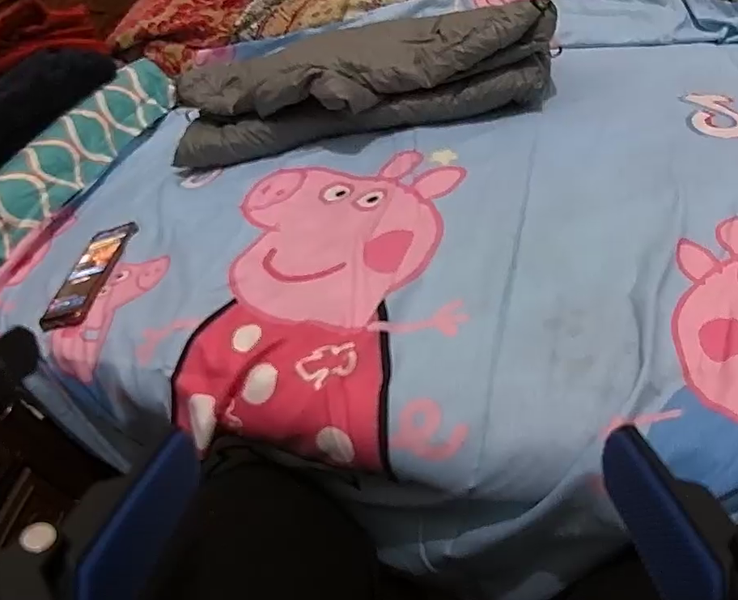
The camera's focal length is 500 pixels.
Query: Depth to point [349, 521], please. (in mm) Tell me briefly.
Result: 354 mm.
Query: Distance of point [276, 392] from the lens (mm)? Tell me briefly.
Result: Roughly 309 mm from the viewpoint.
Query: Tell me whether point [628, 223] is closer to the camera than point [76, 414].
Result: yep
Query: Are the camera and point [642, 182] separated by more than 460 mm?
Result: nope
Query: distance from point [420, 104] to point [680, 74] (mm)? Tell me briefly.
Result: It's about 320 mm.
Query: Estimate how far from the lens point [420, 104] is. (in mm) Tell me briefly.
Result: About 491 mm.
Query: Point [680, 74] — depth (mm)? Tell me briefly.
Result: It's roughly 460 mm from the lens.
